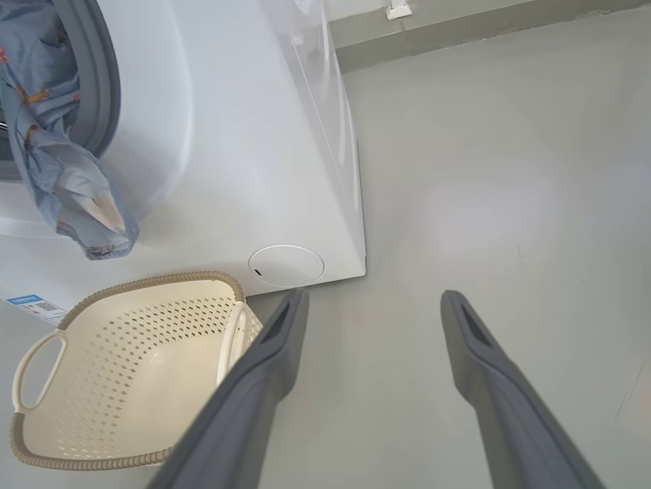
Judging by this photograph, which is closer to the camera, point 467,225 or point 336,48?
point 467,225

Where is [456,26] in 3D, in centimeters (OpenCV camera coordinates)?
(33.5, -56.0, 81.0)

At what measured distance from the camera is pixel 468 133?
0.634 m

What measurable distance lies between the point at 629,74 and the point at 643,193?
33.3cm

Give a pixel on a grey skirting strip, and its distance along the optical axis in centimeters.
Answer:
(473,31), 81.2 centimeters

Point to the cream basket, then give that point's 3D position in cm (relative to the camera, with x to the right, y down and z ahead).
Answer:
(133, 368), at (-29.4, 19.2, 54.3)

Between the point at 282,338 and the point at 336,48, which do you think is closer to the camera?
the point at 282,338

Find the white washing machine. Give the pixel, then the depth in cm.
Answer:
(235, 156), 33.9 cm

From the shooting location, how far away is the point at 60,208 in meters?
0.347

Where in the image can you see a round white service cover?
(287, 266)

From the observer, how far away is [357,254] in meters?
0.470

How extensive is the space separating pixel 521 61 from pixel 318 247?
686 millimetres

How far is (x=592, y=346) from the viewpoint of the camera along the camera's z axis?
0.362m

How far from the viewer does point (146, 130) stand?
337 mm

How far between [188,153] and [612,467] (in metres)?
0.529

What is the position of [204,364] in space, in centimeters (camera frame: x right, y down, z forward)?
(-18.0, 18.2, 52.5)

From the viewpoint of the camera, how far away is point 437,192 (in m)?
0.574

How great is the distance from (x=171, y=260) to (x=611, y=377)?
56.1 centimetres

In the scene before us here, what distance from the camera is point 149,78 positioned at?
297 millimetres

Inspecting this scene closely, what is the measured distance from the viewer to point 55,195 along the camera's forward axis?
1.123 ft

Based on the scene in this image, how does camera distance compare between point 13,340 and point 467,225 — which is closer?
point 467,225
